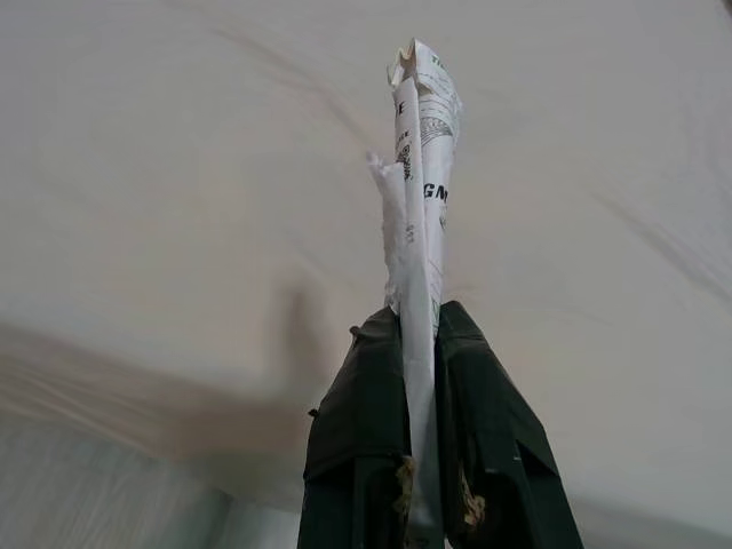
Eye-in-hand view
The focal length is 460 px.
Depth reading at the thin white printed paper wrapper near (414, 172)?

It's 10.4 centimetres away.

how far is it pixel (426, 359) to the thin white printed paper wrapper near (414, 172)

They're about 4.6 centimetres apart.

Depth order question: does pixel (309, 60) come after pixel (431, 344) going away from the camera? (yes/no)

yes

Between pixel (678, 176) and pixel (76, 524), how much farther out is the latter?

It's 20.9 centimetres farther away.

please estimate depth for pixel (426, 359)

The camera is 7.7 centimetres from pixel (426, 359).

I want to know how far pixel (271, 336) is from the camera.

Somewhere near 30.5 centimetres.

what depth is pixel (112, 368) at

About 30.4 centimetres.

